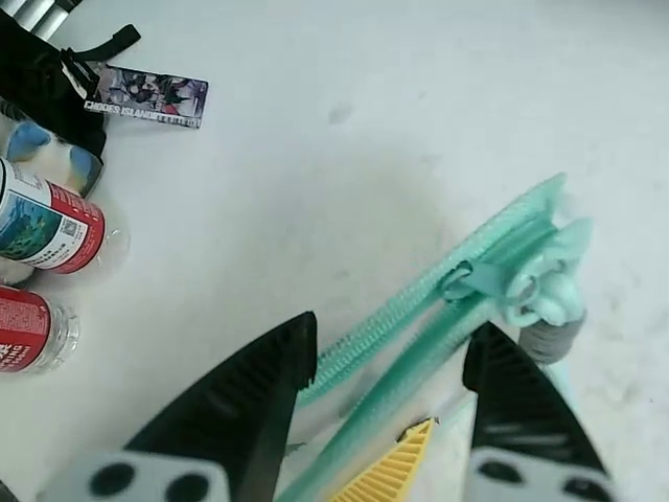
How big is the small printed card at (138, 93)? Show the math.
Actual size ≈ 9.5 cm
Opposite edges: (98, 87), (204, 105)
Size in the image = sqrt((204 - 98)^2 + (105 - 87)^2) = 108 px
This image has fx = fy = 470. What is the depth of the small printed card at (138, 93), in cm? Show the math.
Distance = focal length * actual size / size in the image = 470 * 9.5 / 108 = 41.3 cm
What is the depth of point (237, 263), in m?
0.385
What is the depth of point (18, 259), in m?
0.340
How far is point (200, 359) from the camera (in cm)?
36.6
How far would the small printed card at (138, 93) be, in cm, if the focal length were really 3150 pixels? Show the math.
Distance = focal length * actual size / size in the image = 3150 * 9.5 / 108 = 277.1 cm
